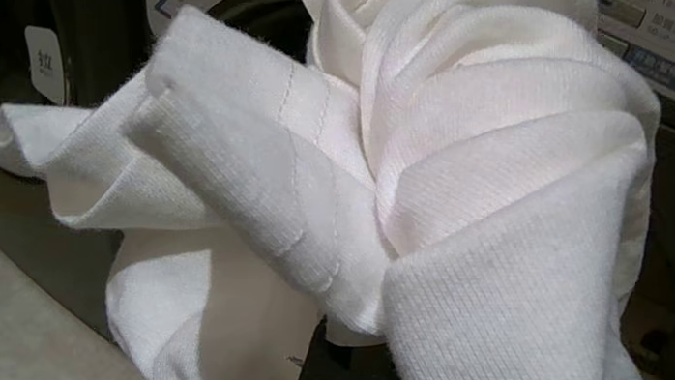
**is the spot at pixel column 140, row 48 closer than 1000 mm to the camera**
Yep

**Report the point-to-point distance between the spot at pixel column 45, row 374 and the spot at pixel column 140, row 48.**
659 mm

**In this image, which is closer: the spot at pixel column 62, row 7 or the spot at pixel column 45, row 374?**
The spot at pixel column 62, row 7

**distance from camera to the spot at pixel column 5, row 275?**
1222 mm

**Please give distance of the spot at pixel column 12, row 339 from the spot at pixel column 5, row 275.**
152 mm

